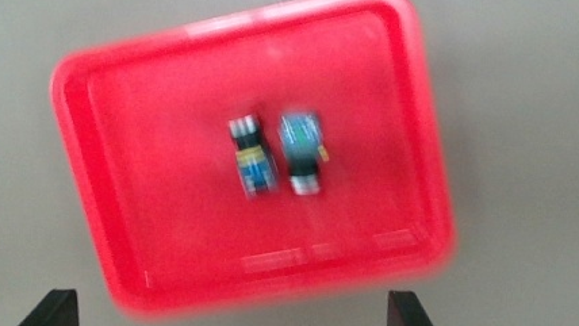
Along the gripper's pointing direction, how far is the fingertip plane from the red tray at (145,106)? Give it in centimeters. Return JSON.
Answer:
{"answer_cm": 34.0}
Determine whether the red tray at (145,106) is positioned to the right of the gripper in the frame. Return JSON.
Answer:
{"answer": false}
